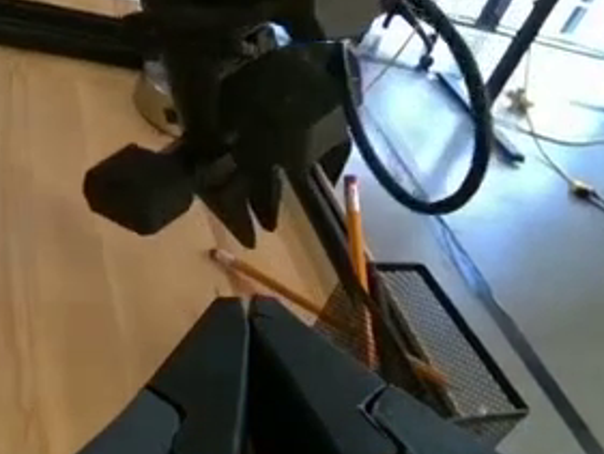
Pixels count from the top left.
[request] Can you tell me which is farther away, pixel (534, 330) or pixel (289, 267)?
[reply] pixel (534, 330)
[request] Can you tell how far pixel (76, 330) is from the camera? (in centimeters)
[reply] 40
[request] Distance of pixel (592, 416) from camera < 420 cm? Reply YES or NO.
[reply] YES
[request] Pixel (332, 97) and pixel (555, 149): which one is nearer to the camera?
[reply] pixel (332, 97)
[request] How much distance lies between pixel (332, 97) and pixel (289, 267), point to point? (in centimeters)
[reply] 17
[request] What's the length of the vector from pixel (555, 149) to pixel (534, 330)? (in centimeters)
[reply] 148
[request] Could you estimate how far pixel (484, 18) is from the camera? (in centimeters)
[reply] 402
